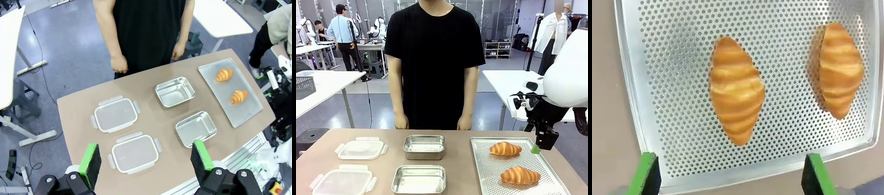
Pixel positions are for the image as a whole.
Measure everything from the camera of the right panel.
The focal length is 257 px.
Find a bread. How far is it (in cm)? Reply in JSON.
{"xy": [736, 90], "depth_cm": 30.6}
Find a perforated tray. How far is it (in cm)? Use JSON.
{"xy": [674, 3], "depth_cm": 31.0}
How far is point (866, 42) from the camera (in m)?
0.379
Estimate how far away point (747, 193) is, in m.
0.406
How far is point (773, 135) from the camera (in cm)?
38.3
